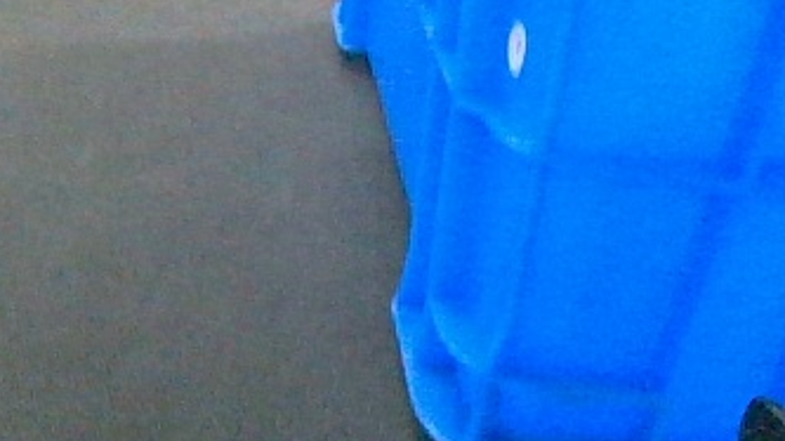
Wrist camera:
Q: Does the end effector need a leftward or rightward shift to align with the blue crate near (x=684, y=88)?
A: right
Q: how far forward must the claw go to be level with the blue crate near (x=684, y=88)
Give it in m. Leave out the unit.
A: 0.086
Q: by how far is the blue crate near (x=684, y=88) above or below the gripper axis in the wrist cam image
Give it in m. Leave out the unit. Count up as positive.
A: +0.004
